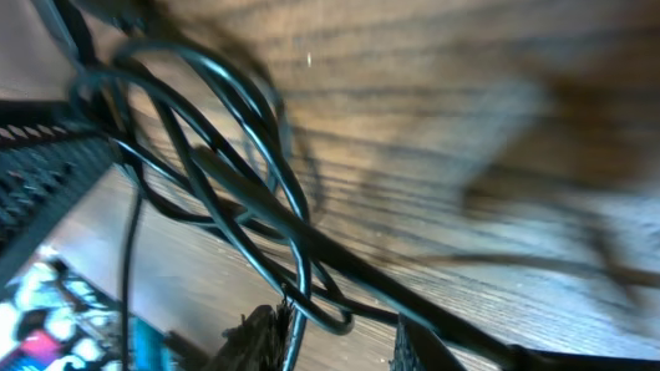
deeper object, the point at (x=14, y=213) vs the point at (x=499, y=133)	The point at (x=14, y=213)
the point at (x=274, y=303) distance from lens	22 centimeters
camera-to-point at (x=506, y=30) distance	7 centimeters
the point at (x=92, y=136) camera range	16 centimeters
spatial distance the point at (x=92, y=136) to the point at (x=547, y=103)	16 centimeters
